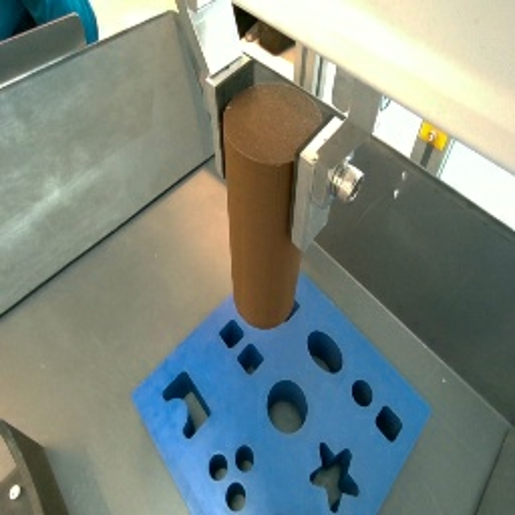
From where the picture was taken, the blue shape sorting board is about 35.5 centimeters away.
